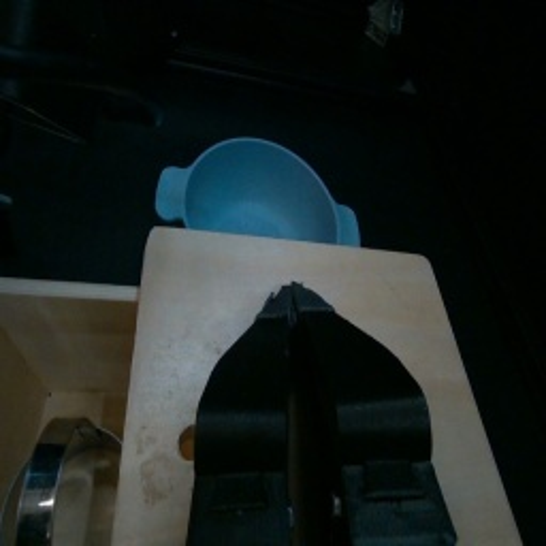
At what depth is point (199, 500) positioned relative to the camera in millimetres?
67

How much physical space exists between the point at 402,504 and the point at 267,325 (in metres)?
0.056

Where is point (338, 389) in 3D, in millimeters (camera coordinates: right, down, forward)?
(16, 20, 77)

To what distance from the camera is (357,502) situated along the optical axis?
0.066 metres

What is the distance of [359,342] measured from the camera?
3.74 inches

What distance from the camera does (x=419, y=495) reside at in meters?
0.066

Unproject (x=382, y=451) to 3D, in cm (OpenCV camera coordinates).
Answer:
(2.4, 2.8, 7.1)

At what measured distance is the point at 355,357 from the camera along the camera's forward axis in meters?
0.088

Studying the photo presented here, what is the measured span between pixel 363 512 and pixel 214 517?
2.9 centimetres

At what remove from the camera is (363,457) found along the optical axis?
71 millimetres

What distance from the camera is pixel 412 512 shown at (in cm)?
6.4

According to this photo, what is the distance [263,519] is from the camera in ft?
0.212

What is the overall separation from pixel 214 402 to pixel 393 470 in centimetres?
4.0

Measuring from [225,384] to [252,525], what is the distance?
0.024 m
